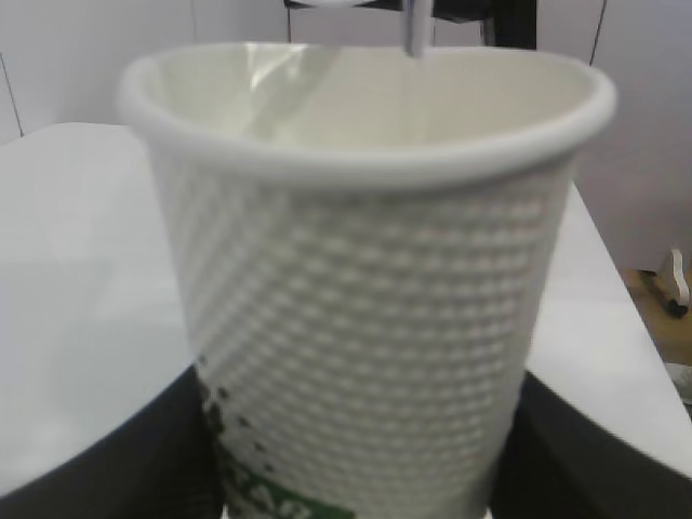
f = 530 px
Tell me the distance between the camera and the surface at <546, 440>.
Roughly 8.0cm
Does the surface at <261, 303> lie beyond 10cm of the camera? True or false?
False
When you look at this picture and think about how far things are from the camera, which would you say is nearer, the surface at <375, 429> or the surface at <579, 363>?
The surface at <375, 429>
